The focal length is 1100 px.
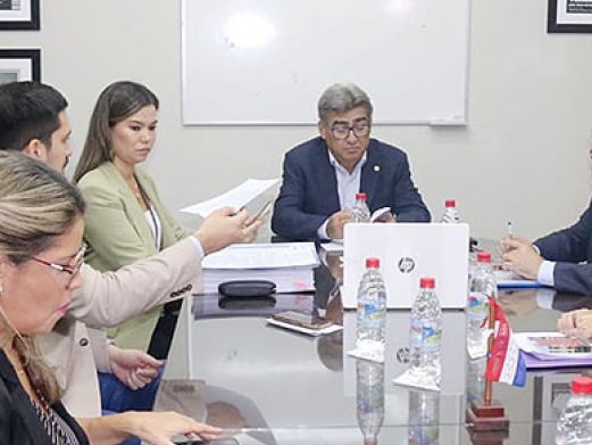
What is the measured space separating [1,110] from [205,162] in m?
2.46

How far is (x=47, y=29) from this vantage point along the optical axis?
4.97 meters

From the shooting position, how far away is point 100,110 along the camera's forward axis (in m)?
3.16

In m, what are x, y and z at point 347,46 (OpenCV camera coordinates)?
(0.23, -0.80, 5.03)

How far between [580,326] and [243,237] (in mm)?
849

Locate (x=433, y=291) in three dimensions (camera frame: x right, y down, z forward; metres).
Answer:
(0.29, 0.15, 2.31)

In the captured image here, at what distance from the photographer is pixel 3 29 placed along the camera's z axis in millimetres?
4967

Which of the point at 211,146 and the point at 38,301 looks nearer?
the point at 38,301

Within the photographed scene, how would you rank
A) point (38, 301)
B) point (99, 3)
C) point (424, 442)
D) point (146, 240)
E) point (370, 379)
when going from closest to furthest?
point (38, 301)
point (424, 442)
point (370, 379)
point (146, 240)
point (99, 3)

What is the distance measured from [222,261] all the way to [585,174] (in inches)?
98.0

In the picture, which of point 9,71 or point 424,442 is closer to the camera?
point 424,442

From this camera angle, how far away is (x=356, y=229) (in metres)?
2.64

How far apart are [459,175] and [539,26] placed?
780 millimetres

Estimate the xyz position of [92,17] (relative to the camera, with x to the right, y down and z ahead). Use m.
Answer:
(-0.91, -0.92, 4.98)

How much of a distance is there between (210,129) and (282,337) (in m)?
2.58

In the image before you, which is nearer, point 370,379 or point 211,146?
point 370,379

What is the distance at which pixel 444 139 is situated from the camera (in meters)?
5.14

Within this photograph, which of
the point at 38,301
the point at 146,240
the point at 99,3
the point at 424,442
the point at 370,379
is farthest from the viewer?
the point at 99,3

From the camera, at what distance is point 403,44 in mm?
5056

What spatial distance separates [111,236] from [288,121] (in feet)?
7.37

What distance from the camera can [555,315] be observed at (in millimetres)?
2833

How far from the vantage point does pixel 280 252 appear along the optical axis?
3.49 meters

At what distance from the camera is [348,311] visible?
280cm
